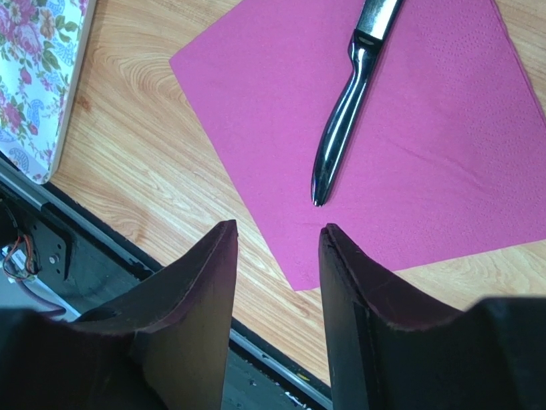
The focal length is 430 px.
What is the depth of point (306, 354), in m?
0.363
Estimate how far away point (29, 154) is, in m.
0.446
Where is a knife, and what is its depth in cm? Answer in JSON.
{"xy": [357, 71], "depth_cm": 24.6}
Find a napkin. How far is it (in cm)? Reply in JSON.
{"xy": [478, 141], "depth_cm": 23.4}
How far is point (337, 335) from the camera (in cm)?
10.2
